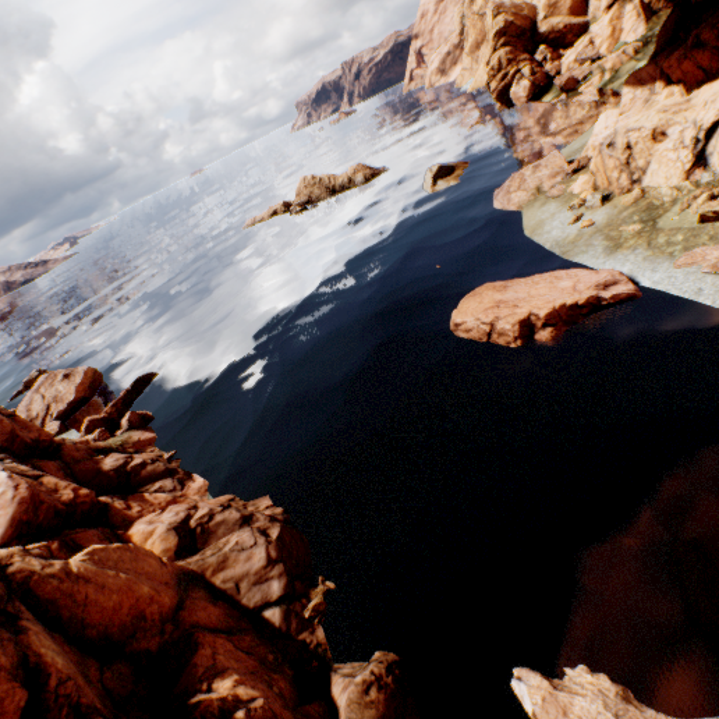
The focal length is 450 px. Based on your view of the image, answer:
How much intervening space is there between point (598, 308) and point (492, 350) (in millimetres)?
3135

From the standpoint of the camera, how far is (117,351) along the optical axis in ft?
100

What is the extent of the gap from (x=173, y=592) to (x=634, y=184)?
742 inches

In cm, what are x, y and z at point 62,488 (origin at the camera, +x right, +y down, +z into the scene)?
(-737, 318, 1055)

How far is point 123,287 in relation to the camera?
5205 centimetres

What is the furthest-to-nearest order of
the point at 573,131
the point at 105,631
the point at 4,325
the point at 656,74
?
the point at 4,325
the point at 573,131
the point at 656,74
the point at 105,631

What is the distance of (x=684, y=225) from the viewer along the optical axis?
13.9m

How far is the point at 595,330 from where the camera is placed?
42.1 ft

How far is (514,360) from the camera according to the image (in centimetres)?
1318

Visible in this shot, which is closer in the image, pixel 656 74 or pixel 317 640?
pixel 317 640

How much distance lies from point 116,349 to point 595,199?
3046 cm

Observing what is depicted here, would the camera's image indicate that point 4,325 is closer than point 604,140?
No

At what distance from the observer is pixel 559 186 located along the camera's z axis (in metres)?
21.1

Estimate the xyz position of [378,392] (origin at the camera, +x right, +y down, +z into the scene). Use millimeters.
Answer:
(540, 1057, 14513)

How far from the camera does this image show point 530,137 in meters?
32.1

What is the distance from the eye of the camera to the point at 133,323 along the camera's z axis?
35.4 metres

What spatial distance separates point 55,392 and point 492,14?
155 ft

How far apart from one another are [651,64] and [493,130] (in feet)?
73.0

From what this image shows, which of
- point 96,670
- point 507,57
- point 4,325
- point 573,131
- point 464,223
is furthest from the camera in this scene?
point 4,325

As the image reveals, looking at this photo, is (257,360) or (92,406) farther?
(92,406)

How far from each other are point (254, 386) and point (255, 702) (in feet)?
43.5

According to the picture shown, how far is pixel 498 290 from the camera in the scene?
16274 millimetres

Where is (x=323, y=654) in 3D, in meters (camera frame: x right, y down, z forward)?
(-0.70, 5.49, 8.30)
